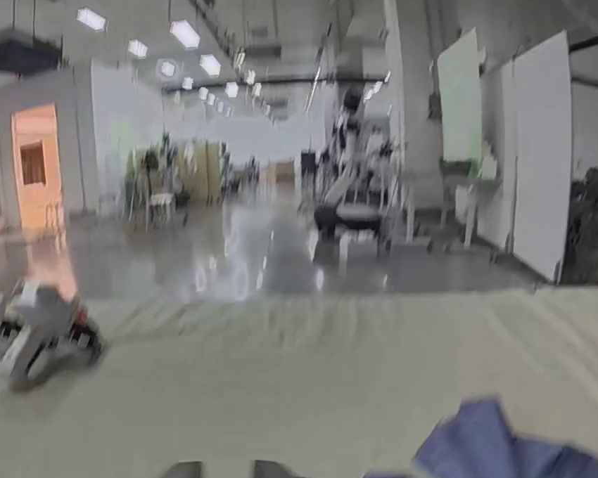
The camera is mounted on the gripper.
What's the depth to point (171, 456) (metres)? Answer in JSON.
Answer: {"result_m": 0.43}
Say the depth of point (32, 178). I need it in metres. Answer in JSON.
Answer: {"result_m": 6.23}
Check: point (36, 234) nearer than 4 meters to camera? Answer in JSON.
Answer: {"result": false}
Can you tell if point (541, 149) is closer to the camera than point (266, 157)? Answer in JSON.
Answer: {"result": true}
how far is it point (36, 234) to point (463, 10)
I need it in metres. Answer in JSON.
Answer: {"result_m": 7.90}
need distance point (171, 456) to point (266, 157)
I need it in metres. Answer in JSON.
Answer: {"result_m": 7.16}
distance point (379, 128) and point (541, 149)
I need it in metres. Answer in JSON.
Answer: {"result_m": 4.41}
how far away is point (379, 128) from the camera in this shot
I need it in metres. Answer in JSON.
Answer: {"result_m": 6.98}
